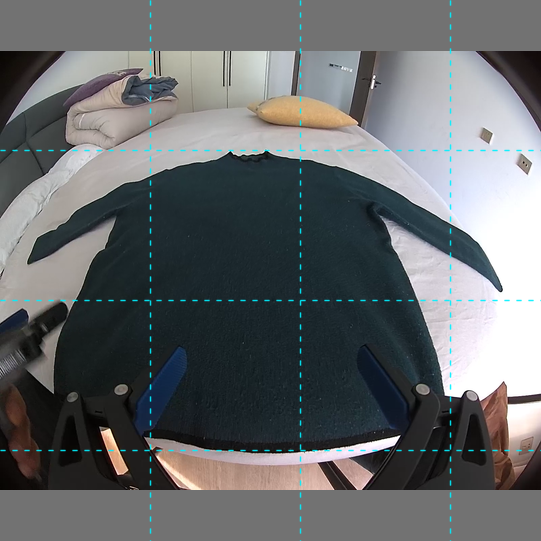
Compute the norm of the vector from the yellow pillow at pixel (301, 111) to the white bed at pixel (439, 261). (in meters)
roughly 0.750 m
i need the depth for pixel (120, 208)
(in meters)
roughly 0.282 m
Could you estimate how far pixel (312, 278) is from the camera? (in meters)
roughly 0.211 m
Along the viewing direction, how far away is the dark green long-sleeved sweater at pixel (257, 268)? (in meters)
roughly 0.218 m
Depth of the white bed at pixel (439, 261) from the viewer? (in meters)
roughly 0.241 m
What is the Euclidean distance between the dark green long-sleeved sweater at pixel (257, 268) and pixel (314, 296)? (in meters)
roughly 0.066 m
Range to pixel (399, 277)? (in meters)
roughly 0.214 m
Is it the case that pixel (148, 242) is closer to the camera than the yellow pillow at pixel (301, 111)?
yes
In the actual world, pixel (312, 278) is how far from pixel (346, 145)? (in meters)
roughly 0.645 m
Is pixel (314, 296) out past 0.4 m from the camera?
no
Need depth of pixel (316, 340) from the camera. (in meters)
roughly 0.173 m
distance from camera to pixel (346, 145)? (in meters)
roughly 0.572 m
